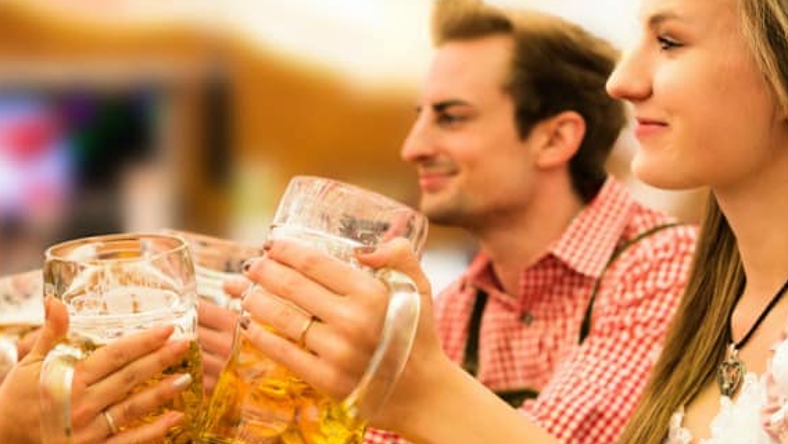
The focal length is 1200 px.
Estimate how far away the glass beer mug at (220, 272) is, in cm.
143.7
